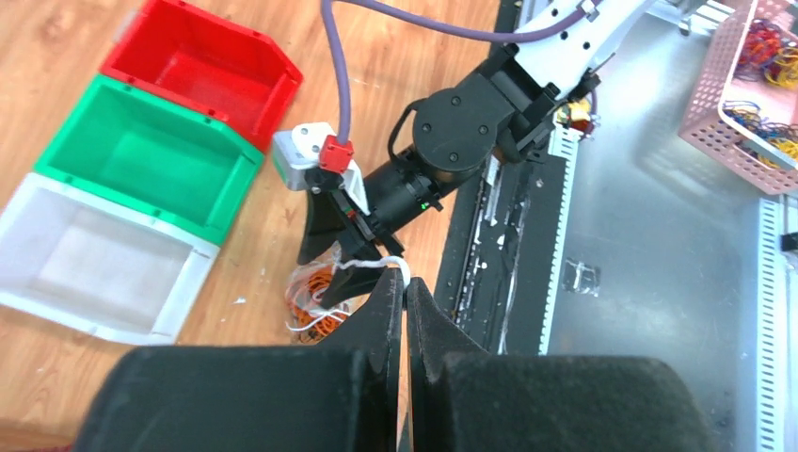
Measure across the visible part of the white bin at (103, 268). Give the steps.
Actual span ≈ 12.0 cm
Opposite edges: (74, 328), (119, 206)
Span in pixels = √((119 - 74)² + (328 - 206)²) = 130 px
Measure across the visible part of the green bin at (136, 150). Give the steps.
Actual span ≈ 12.0 cm
Opposite edges: (130, 208), (172, 104)
Span in pixels = √((172 - 130)² + (208 - 104)²) = 112 px
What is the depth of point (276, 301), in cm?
48.6
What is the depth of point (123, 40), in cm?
43.7
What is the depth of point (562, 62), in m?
0.304
